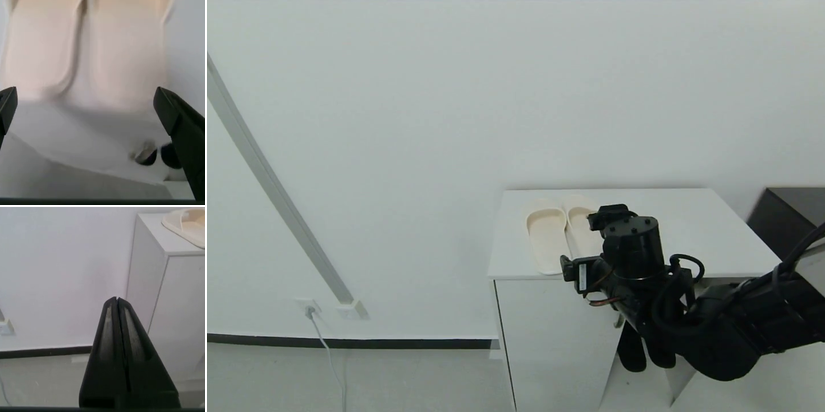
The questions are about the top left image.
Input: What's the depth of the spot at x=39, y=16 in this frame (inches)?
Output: Approximately 9.7 inches.
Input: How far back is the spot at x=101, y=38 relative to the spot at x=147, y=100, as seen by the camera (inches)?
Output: Approximately 1.4 inches.
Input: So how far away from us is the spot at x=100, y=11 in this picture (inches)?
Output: Approximately 10.3 inches.
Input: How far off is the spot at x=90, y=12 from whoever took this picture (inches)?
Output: Approximately 10.3 inches.
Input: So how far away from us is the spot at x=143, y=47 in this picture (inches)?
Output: Approximately 9.5 inches.
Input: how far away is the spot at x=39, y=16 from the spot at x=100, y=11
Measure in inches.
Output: Approximately 3.4 inches.
